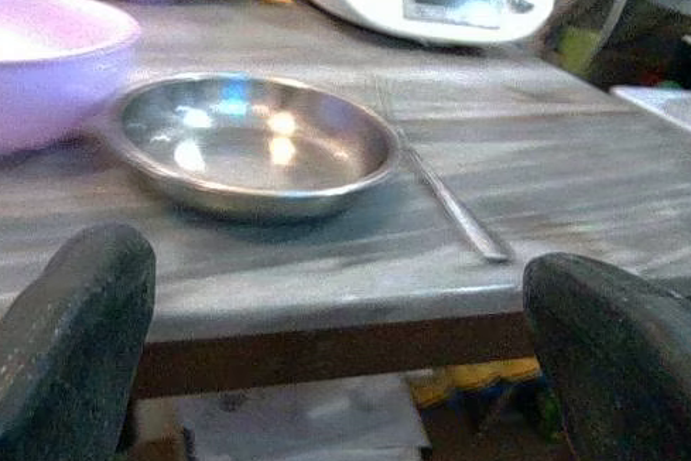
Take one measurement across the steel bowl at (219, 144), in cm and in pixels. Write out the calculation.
Real span: about 15.3 cm
Opposite edges: (101, 130), (394, 165)
Span in pixels = sqrt((394 - 101)^2 + (165 - 130)^2) = 295 px
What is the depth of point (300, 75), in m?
0.499
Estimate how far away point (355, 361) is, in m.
0.281
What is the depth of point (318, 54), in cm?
56.7
